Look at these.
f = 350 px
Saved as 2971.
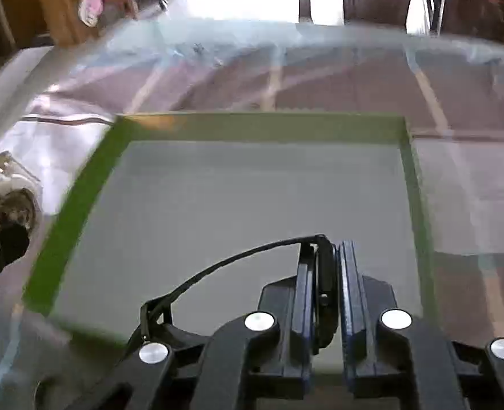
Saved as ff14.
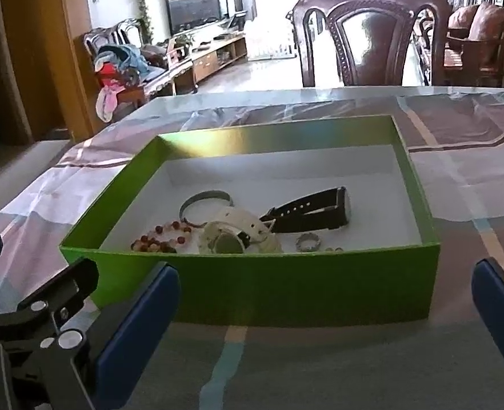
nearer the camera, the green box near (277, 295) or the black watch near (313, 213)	The green box
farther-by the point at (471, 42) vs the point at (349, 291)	1.68 meters
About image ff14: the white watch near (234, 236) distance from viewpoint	0.26 meters
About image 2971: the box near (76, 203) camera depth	0.28 meters
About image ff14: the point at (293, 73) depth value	3.86 meters
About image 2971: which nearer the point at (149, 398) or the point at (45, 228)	The point at (149, 398)
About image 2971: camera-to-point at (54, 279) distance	0.25 meters
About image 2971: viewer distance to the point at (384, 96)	0.41 meters
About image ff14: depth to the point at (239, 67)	4.52 meters
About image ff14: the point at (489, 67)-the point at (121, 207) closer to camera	The point at (121, 207)
